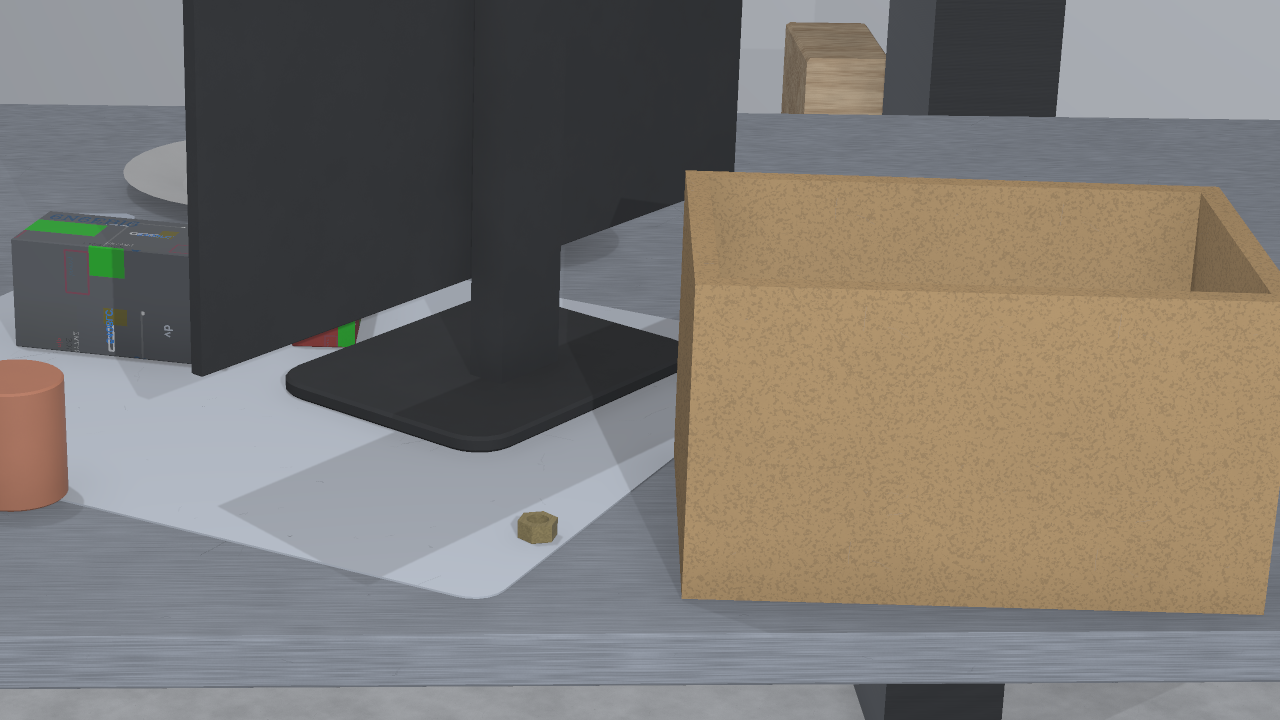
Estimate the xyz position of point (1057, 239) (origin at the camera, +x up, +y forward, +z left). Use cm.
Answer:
(6.8, 153.6, -23.4)

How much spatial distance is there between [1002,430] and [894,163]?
0.833 metres

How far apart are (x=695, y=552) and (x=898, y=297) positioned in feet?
0.555

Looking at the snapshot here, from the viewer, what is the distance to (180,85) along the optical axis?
4.987 metres

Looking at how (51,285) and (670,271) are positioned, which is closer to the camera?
(51,285)

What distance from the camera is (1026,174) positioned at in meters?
2.167

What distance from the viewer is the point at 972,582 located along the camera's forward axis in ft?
4.600

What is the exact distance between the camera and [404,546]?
4.768 ft

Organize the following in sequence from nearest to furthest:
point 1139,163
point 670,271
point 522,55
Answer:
point 522,55 → point 670,271 → point 1139,163

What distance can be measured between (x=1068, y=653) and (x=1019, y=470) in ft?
0.317

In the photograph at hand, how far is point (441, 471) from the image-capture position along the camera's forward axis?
5.091 ft

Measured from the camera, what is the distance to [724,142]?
1843 millimetres

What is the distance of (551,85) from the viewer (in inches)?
64.10

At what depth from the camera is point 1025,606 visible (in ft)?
4.616

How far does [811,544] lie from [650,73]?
462mm

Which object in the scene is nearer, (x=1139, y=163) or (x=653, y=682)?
(x=653, y=682)

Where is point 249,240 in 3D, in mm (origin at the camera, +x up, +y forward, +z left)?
(65, 1486, 212)
